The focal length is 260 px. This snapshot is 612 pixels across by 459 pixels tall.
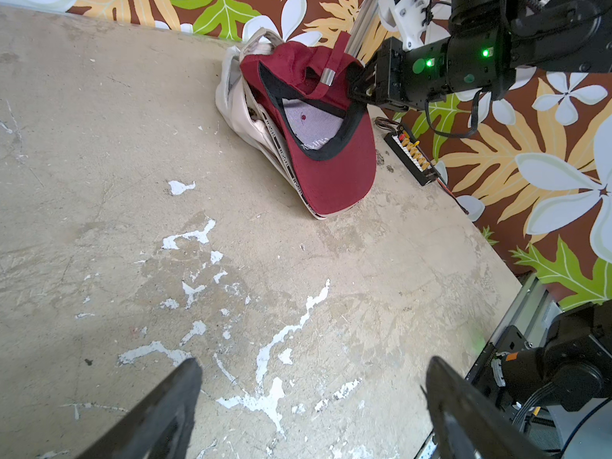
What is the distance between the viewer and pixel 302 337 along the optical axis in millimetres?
294

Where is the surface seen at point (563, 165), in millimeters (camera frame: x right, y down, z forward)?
(500, -116, 484)

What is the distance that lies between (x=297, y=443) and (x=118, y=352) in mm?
175

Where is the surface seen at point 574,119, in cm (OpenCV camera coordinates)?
(49.3, -18.8, 45.4)

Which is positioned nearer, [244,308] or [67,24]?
[244,308]

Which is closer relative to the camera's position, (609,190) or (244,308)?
(244,308)

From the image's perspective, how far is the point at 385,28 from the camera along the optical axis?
0.69 metres

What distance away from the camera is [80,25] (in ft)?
1.31

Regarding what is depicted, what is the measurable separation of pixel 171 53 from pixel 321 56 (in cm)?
26.4

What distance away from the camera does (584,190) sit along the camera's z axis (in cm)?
46.8

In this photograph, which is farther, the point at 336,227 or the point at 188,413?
the point at 336,227

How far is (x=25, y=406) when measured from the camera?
0.19 m

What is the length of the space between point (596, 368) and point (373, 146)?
35.7 centimetres

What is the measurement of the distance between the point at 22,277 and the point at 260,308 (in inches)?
7.96

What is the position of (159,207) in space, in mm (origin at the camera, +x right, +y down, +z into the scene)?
(-167, -24, 305)

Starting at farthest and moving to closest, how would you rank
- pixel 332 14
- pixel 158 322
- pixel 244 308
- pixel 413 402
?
pixel 332 14 > pixel 413 402 > pixel 244 308 > pixel 158 322

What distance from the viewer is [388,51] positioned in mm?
306

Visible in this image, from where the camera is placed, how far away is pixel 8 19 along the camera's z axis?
1.165 feet

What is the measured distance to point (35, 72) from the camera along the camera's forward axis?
0.33 meters

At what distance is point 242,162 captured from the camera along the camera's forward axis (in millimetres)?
389

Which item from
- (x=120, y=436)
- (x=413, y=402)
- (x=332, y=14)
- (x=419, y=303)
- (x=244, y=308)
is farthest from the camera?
(x=332, y=14)

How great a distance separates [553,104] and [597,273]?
31.7cm

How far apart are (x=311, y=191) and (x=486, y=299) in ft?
1.24
